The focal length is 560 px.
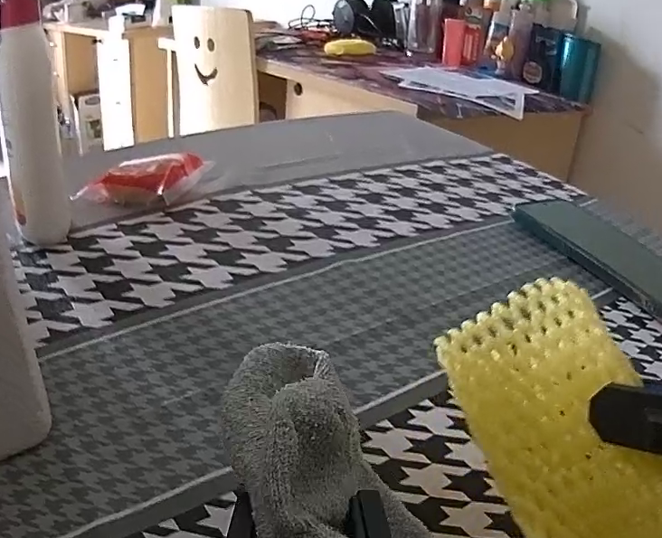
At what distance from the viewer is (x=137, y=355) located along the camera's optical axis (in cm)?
25.1

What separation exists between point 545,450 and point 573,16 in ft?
3.99

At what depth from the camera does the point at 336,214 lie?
40.5cm

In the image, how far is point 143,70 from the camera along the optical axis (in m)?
1.68

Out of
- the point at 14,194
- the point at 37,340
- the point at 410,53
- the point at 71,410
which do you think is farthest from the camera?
the point at 410,53

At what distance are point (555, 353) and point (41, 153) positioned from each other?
303 mm

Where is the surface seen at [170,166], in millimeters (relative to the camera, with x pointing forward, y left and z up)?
(396, 117, 78)

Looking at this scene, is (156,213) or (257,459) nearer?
(257,459)

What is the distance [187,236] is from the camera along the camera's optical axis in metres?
0.36

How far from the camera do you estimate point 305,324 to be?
284 millimetres

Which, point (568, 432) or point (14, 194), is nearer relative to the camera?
point (568, 432)

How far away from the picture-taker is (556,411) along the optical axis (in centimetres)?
16.8

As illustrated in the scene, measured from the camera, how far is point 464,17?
1201mm

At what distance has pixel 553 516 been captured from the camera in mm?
151

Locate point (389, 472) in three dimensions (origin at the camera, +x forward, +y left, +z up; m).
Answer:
(0.205, -0.023, -0.078)

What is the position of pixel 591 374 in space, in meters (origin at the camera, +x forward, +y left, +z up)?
(0.170, -0.087, -0.032)

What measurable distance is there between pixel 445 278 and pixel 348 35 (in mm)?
1155

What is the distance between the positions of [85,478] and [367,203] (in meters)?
0.30

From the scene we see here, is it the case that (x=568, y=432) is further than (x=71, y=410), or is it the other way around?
(x=71, y=410)

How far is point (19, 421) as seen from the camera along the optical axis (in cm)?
18.3

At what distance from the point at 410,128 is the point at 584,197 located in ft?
0.72

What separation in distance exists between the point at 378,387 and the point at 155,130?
1768mm

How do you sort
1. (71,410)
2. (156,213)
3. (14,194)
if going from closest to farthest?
(71,410) < (14,194) < (156,213)
